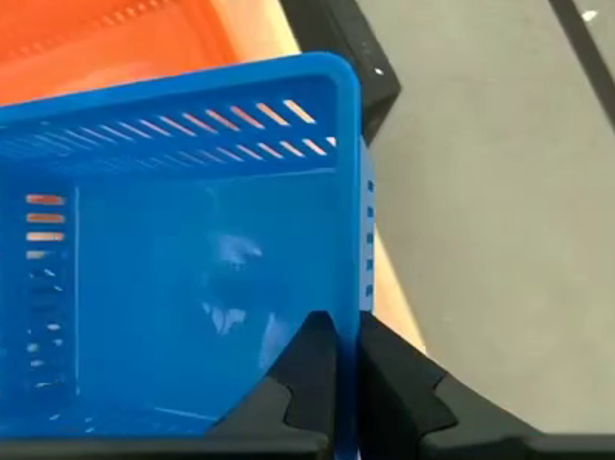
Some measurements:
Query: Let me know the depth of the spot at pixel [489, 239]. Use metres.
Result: The spot at pixel [489, 239] sits about 1.295 metres away.
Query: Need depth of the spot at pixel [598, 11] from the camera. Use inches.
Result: The depth is 57.2 inches.
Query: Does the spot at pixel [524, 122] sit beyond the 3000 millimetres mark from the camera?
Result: No
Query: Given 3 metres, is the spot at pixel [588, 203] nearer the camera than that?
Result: Yes
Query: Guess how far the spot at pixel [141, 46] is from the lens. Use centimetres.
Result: The camera is 29.9 centimetres from the spot at pixel [141, 46].
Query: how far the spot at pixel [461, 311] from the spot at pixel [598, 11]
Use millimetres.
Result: roughly 959 millimetres
